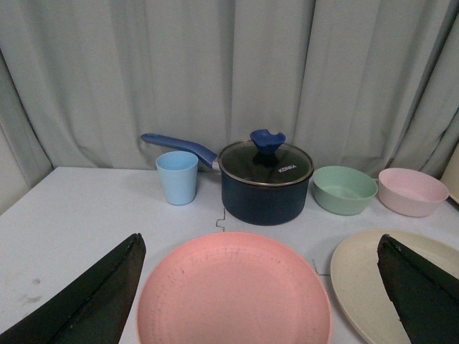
fingertips to the pink plate @ (228, 287), full move in tool frame pls
(in metres)
Left: 0.010 m; down: 0.255 m; forward: 0.183 m

